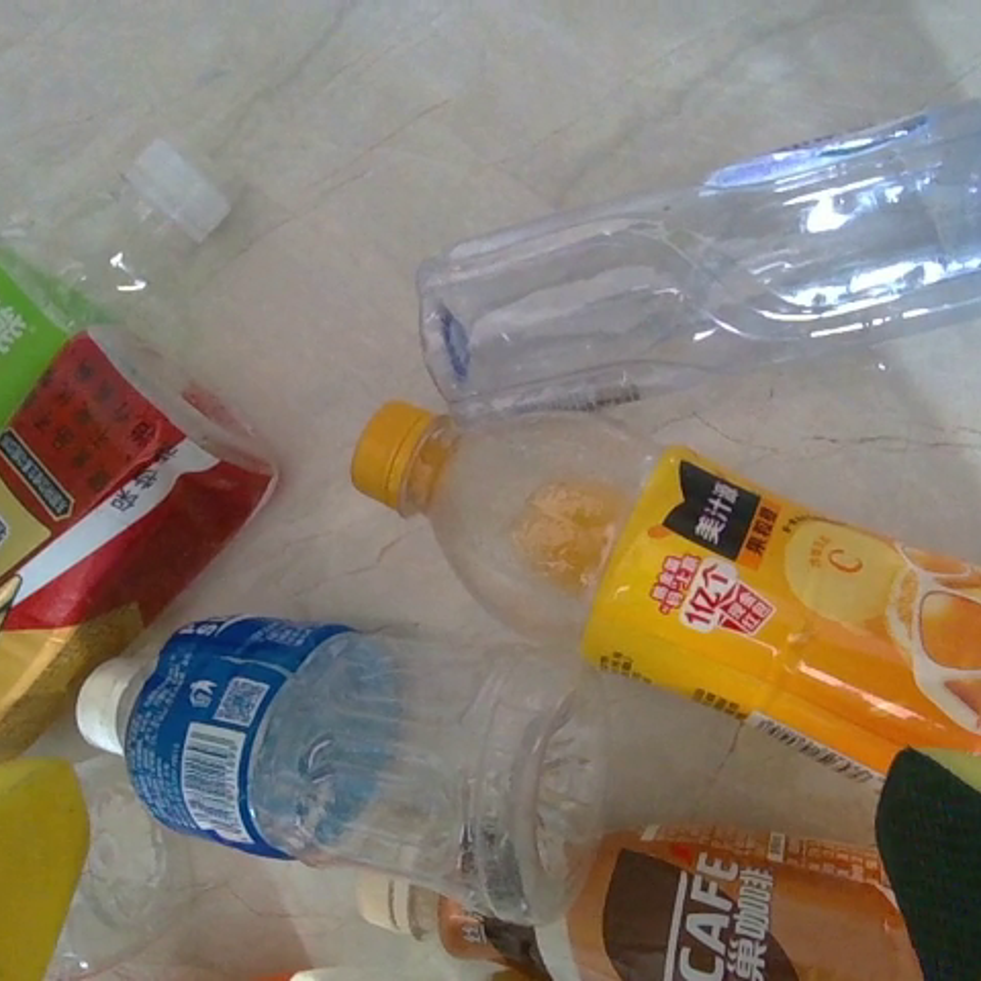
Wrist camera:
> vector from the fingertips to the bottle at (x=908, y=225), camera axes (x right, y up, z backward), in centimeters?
11.0, 10.3, -11.0
